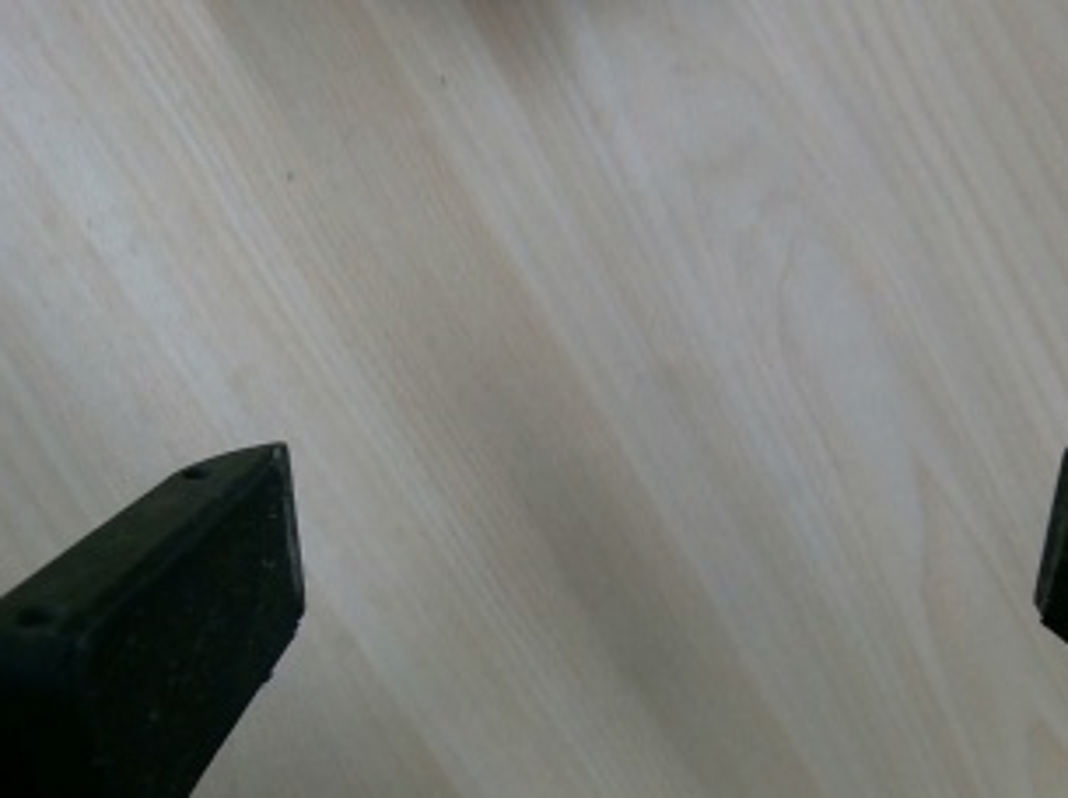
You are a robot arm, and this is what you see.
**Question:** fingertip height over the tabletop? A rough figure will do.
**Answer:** 0.08 m

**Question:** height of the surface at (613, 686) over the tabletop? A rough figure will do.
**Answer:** 0.00 m

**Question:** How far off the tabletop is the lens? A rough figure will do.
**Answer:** 0.19 m

